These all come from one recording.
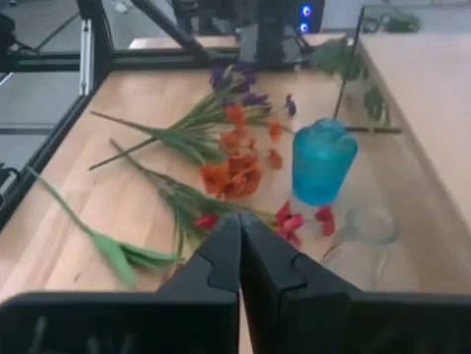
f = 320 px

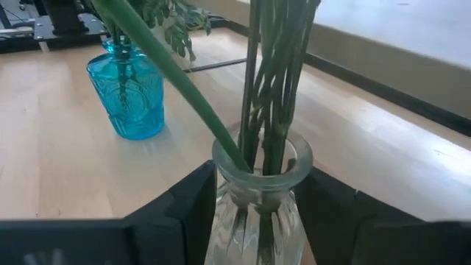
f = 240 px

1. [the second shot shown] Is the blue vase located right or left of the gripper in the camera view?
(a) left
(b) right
a
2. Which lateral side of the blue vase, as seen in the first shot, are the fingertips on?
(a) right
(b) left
b
